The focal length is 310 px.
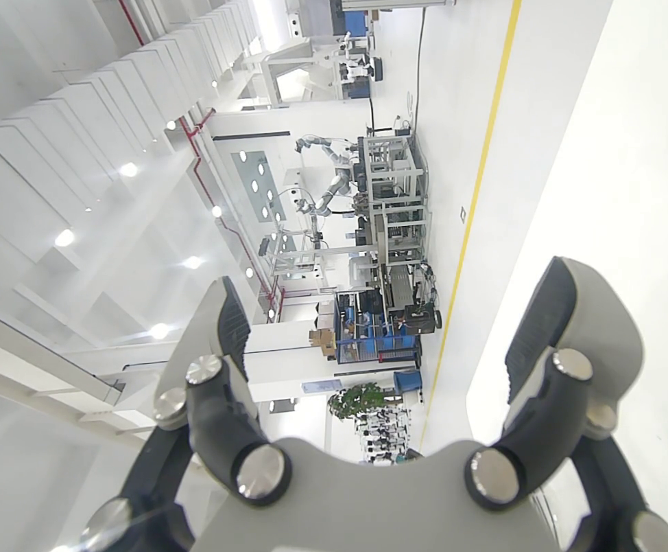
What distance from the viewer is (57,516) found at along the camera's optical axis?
14.558 ft

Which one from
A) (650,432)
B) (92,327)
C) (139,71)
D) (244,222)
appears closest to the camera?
(650,432)

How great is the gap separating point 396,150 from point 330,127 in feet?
6.840

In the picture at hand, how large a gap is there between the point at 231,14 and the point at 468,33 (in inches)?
181.10

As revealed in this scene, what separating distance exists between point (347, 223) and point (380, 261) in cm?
108.0

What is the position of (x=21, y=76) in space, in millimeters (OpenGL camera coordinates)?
(-2994, 1970, -3367)

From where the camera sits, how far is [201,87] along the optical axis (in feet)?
15.232

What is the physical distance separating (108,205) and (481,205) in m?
4.718

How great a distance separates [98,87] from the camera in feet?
11.256

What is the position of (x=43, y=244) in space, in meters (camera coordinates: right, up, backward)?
(-2.865, 0.352, -3.579)

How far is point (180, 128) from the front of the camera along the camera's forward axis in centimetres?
552.1

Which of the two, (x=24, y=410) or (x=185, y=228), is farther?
(x=185, y=228)

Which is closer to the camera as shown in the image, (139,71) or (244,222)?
(139,71)

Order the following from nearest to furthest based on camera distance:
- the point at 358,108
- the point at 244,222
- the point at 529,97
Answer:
the point at 529,97 → the point at 358,108 → the point at 244,222

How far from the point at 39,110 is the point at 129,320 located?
9.731 feet

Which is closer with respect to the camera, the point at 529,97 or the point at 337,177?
the point at 529,97

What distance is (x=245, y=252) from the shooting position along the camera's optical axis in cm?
723.3

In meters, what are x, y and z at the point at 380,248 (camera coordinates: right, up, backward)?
(0.711, 0.412, -4.401)

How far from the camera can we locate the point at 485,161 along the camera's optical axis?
2.063 m

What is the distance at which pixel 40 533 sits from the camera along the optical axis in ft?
13.870

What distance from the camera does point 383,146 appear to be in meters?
4.049

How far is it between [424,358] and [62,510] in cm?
511.1

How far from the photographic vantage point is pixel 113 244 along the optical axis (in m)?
4.344
